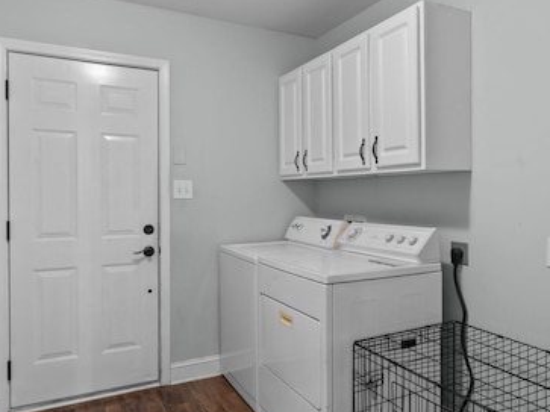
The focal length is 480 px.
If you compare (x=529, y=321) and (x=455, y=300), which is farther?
(x=455, y=300)

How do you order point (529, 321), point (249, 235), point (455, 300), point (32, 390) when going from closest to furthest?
point (529, 321)
point (455, 300)
point (32, 390)
point (249, 235)

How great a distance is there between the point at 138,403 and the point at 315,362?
138cm

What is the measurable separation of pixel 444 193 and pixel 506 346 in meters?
0.81

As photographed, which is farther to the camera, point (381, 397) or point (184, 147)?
point (184, 147)

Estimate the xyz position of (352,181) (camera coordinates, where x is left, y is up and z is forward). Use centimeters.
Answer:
(-52, 17, 323)

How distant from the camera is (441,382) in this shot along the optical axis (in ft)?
7.46

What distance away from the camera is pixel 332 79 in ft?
9.23

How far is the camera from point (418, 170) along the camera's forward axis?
7.30ft

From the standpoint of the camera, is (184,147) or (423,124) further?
(184,147)

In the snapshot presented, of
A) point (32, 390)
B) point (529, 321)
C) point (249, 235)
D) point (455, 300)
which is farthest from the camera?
point (249, 235)

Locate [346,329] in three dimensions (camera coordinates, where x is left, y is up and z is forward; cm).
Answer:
(-30, -52, 201)

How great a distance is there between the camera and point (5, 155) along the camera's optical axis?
2783 mm

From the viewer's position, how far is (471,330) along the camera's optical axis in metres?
2.29

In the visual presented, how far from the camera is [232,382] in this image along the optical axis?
121 inches

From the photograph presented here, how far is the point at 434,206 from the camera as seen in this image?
254cm

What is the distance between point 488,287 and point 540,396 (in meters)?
0.50

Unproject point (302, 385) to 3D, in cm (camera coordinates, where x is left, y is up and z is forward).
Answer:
(-13, -81, 216)

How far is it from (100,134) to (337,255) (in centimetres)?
158

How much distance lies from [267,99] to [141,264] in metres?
1.42

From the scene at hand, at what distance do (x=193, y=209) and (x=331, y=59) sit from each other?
1.30 metres

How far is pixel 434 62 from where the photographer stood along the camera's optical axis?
2.20 meters

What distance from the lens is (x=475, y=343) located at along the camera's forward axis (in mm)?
2261
